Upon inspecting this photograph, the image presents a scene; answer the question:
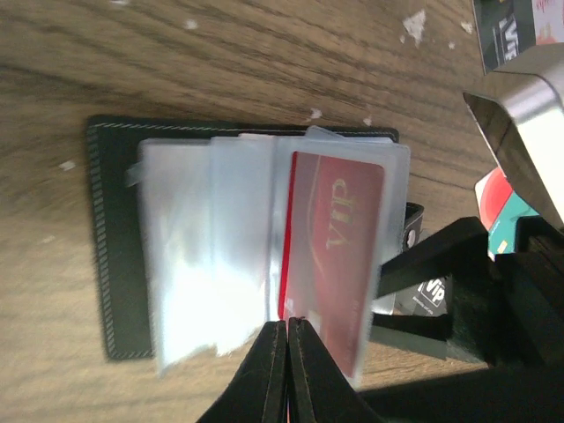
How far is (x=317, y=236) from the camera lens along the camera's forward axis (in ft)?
0.44

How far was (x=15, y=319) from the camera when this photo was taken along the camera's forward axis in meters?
0.13

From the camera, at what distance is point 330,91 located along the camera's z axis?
0.17 m

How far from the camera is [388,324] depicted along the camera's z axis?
0.15 meters

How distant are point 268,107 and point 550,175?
0.11m

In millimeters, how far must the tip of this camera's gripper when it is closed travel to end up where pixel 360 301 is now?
33

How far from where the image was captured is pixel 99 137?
13.1cm

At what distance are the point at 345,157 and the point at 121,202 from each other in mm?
91

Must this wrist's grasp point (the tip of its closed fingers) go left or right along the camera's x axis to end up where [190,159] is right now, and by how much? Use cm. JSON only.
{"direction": "left", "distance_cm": 3.8}

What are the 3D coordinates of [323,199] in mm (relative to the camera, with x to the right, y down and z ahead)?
(14, -6, 131)

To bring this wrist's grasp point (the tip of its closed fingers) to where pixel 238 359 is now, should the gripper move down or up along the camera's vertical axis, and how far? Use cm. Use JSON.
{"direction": "down", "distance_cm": 4.4}

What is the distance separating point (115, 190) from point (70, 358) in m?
0.07

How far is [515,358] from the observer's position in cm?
12.8

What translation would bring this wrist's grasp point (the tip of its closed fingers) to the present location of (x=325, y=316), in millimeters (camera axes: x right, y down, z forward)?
(15, 5, 39)

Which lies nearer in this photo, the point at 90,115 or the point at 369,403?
the point at 369,403

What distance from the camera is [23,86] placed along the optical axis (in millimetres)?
119

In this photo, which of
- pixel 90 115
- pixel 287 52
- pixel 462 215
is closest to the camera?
pixel 90 115

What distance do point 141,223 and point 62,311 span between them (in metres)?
0.05

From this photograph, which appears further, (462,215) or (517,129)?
(462,215)

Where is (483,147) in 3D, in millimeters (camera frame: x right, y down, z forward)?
(136, -46, 236)

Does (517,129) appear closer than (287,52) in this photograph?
Yes

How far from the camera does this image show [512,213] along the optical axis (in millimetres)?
269

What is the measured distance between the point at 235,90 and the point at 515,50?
19.9 cm

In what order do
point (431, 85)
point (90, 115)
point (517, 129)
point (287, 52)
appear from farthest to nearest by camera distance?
point (431, 85), point (287, 52), point (90, 115), point (517, 129)

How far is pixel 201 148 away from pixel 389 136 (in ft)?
0.37

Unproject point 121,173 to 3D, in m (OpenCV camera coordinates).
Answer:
(-0.066, -0.017, 0.137)

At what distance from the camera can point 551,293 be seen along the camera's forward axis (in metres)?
0.10
